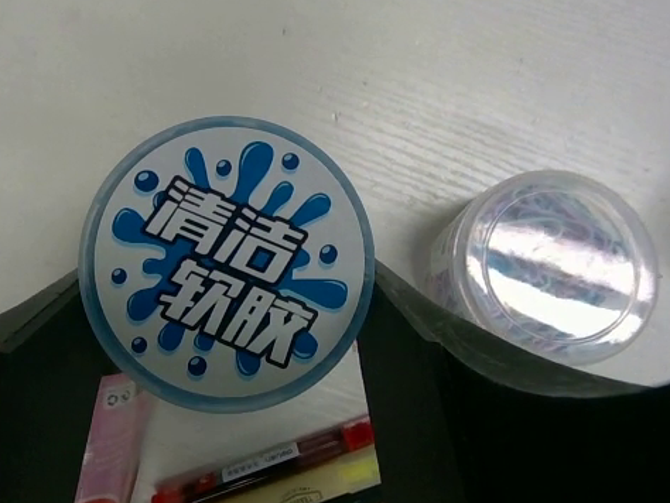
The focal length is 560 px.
> In terms of width, is the blue splash lid at (226, 271) larger than 3 cm?
A. Yes
B. No
A
> Which horizontal direction does the pink packet at (123, 406) take toward the blue splash lid at (226, 271) in this image, right or left?
A. left
B. right
B
> Against the blue splash lid at (226, 271) as a reference, what is the depth of the pink packet at (123, 406) relative to the camera? Pick farther or closer.
A. farther
B. closer
A
> In the image, is the blue splash lid at (226, 271) down or up with respect to the pink packet at (123, 406)?
A. down
B. up
B
